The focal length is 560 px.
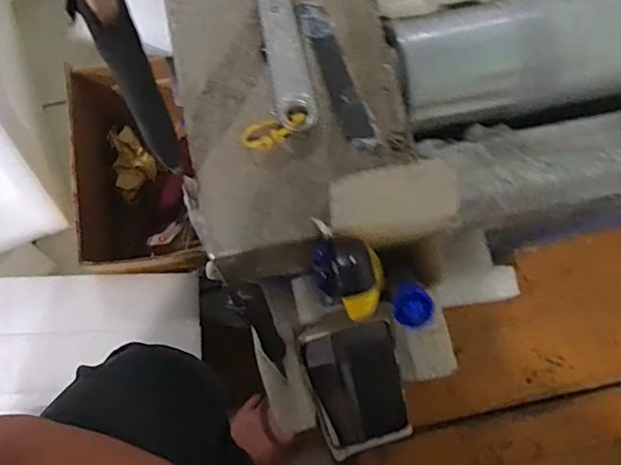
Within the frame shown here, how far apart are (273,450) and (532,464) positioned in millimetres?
325

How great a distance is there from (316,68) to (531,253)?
1.307ft

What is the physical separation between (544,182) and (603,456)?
359 mm

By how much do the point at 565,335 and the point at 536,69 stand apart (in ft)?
1.18

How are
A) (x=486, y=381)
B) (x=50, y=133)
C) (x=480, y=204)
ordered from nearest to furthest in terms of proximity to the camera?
(x=480, y=204), (x=486, y=381), (x=50, y=133)

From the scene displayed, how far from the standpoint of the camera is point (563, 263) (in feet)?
2.09

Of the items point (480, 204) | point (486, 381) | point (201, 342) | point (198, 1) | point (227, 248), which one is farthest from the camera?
point (201, 342)

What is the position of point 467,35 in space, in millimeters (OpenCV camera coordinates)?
(98, -127, 363)

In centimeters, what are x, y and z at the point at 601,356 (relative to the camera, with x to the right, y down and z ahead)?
(30.2, 12.9, 62.2)

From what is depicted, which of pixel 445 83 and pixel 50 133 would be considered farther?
pixel 50 133

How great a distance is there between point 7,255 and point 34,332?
240mm

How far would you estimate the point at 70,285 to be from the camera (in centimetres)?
71.7

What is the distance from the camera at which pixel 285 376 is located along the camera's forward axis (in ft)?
1.49

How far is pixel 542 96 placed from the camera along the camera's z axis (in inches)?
14.81

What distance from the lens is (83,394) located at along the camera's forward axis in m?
0.40

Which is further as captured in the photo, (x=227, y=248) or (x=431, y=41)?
(x=431, y=41)

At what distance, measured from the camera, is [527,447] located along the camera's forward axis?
59.3cm

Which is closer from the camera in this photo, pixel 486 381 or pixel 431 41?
pixel 431 41

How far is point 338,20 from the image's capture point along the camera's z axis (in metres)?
0.35

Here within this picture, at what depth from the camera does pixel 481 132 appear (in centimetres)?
39.0

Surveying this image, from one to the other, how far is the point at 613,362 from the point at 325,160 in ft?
1.51

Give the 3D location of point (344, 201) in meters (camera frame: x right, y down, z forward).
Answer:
(0.016, -0.016, 0.287)

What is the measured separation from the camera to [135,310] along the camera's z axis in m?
0.75
